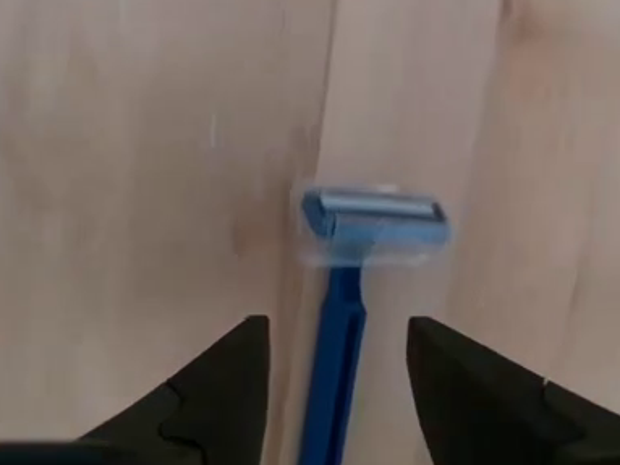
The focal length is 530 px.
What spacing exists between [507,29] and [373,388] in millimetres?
108

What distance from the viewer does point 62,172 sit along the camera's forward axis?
0.116 m

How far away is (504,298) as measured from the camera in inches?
6.51

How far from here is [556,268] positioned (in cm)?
17.0

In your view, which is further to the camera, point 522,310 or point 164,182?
point 522,310

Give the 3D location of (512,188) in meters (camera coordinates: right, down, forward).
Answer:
(0.060, -0.013, 0.158)

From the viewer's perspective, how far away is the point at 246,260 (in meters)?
0.134

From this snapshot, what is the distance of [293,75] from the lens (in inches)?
5.08

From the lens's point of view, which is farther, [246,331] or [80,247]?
[80,247]

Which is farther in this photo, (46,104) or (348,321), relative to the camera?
(348,321)

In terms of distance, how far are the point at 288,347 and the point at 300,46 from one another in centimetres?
7.8

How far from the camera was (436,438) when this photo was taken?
90 millimetres

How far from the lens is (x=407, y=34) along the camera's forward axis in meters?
0.137

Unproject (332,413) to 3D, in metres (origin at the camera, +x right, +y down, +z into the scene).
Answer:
(0.006, 0.052, 0.149)

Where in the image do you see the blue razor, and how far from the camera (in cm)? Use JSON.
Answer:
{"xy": [350, 281], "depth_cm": 14.4}

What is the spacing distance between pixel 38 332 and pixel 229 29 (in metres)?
0.084

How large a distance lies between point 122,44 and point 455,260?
0.106m

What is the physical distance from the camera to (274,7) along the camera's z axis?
12.5cm
